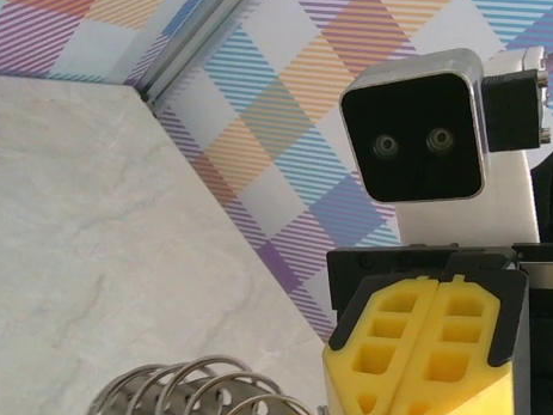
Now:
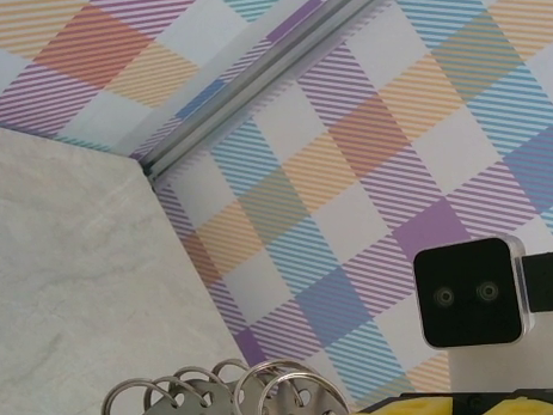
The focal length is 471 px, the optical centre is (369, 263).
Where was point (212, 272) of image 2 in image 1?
[226, 191]
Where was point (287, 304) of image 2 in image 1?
[302, 215]
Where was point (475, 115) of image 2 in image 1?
[475, 0]
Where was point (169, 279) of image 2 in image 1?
[187, 206]
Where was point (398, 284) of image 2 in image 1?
hidden
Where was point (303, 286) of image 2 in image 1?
[316, 197]
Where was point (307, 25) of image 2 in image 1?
out of view
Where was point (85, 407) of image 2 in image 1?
[139, 335]
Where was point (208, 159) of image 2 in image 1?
[203, 76]
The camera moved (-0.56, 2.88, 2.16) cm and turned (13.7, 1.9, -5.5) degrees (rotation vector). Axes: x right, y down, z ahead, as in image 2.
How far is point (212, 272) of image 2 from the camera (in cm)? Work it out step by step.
Match in image 1: (226, 191)
Lens distortion: small
With the camera's turn undone = (226, 191) rotated by (-13.7, -1.9, 5.5) degrees = (213, 290)
Disparity in y = 290 - 272 = 18 px
Pixels from centre = 290 - 263 = 27 px
Depth = (focal length × move down - pixels from centre × move ahead) / disparity = (471 × 2.88 - 27 × 2.16) / 18 = (1356.48 - 58.32) / 18 = 1298.16 / 18 = 72.1 cm
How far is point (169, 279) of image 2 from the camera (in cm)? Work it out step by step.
Match in image 1: (187, 206)
Lens distortion: small
With the camera's turn undone = (187, 206) rotated by (-13.7, -1.9, 5.5) degrees = (171, 301)
Disparity in y = 301 - 279 = 22 px
Pixels from centre = 301 - 263 = 38 px
Depth = (focal length × move down - pixels from centre × move ahead) / disparity = (471 × 2.88 - 38 × 2.16) / 22 = (1356.48 - 82.08) / 22 = 1274.4 / 22 = 57.9 cm
